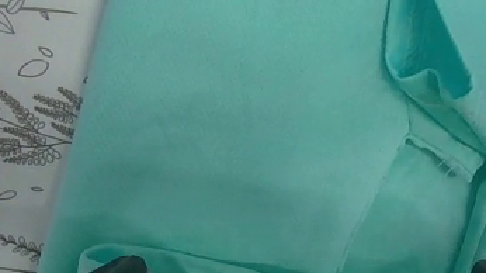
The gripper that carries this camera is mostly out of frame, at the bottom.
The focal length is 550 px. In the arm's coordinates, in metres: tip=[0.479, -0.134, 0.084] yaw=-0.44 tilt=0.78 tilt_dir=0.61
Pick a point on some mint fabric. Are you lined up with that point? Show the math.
Mint fabric: pixel (371, 76)
Going straight down, the gripper lands at: (242, 227)
Offset right in the picture ≈ 0.050 m
Offset up in the picture ≈ 0.052 m
Picture right, in the arm's axes = (cos(yaw), sin(yaw)) = (cos(-0.44), sin(-0.44)) = (0.905, -0.426)
Picture up, in the arm's axes = (-sin(yaw), cos(yaw)) = (0.426, 0.905)
Move = offset right × picture right + offset up × picture up = 0.050 × (0.905, -0.426) + 0.052 × (0.426, 0.905) = (0.067, 0.026) m
Goal = tip + move = (0.479, -0.134) + (0.067, 0.026) = (0.546, -0.108) m
Length of the move = √(0.067² + 0.026²) = 0.072 m
Lined up (within 0.02 m)? 0.072 ≥ 0.02, so no
